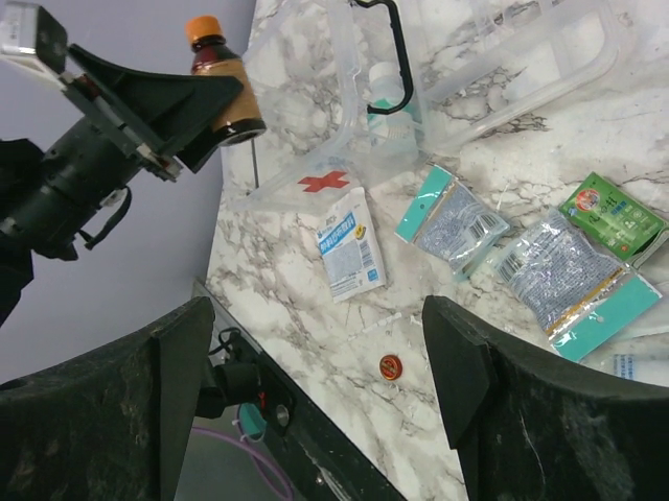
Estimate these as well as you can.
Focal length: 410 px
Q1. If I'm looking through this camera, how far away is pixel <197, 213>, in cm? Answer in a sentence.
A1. Pixel <197, 213> has a depth from the camera of 78.4cm.

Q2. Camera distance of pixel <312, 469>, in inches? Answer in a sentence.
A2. Measured from the camera, pixel <312, 469> is 21.0in away.

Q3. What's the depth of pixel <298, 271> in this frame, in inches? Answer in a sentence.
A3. Pixel <298, 271> appears at a camera distance of 22.4in.

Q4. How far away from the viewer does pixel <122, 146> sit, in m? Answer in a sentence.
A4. Seen from the camera, pixel <122, 146> lies at a depth of 0.299m.

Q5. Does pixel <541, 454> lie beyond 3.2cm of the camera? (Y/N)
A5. Y

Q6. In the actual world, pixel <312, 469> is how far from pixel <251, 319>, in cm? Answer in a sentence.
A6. The segment joining pixel <312, 469> and pixel <251, 319> has a length of 24.2cm.

